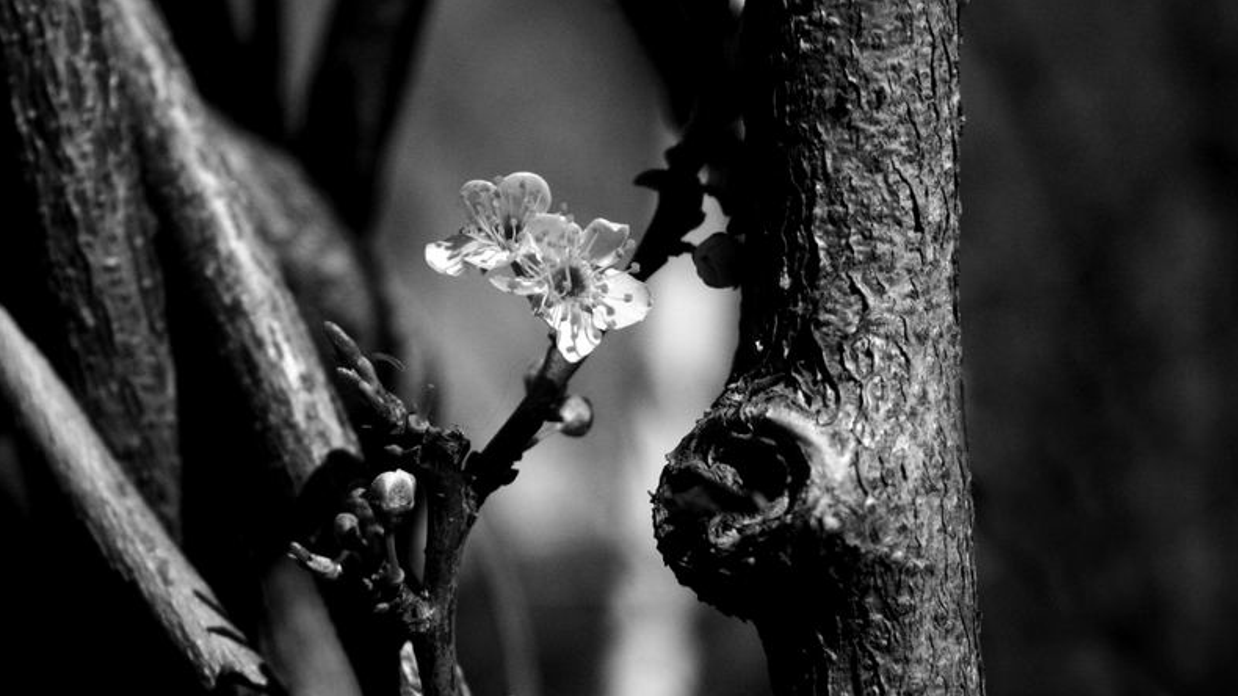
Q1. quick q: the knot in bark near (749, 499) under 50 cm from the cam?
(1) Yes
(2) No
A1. 1

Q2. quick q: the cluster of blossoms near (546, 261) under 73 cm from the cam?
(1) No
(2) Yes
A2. 2

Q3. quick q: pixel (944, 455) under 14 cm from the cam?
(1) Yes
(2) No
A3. 2

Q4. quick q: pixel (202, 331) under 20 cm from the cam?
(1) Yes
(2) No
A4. 2

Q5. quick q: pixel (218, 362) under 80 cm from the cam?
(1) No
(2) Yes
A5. 2

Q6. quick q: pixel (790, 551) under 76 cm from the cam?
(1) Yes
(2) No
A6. 1

